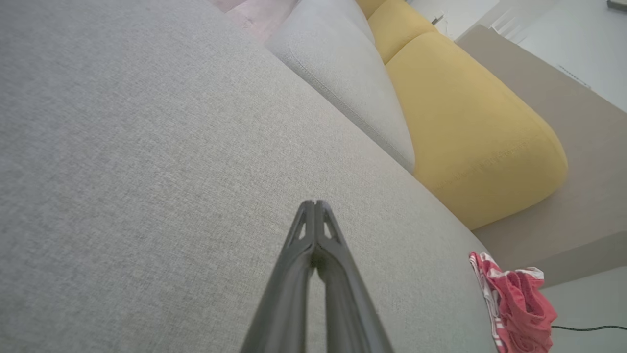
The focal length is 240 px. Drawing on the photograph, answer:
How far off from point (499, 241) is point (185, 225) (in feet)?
3.22

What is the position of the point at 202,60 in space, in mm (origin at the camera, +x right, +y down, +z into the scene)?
(-122, -139, 259)

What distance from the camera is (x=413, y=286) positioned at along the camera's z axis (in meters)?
0.29

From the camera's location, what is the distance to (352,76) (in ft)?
2.23

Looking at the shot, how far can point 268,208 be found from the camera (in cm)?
21.2

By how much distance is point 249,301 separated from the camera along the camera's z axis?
0.17 metres

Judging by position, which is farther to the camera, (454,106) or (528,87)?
(528,87)

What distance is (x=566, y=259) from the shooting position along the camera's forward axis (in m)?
0.67

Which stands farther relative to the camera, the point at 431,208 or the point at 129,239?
the point at 431,208

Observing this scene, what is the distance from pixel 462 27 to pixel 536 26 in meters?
0.44

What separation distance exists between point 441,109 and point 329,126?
0.71 meters

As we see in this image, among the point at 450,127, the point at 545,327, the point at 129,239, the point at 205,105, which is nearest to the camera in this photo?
the point at 129,239

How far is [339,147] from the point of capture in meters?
0.35

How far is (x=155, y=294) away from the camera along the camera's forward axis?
0.14m

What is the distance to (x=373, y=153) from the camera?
17.24 inches

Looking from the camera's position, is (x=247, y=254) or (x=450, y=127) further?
(x=450, y=127)

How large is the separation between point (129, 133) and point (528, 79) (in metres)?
1.45

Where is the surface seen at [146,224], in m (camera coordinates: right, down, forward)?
(-0.105, 0.024, 0.149)

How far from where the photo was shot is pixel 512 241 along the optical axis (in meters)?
0.78

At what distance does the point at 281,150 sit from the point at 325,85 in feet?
1.30

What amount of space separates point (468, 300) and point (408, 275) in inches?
6.64

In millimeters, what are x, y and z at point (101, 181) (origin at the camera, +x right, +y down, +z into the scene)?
(-131, -3, 143)

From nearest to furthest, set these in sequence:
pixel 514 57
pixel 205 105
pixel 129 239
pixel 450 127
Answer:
pixel 129 239 < pixel 205 105 < pixel 450 127 < pixel 514 57
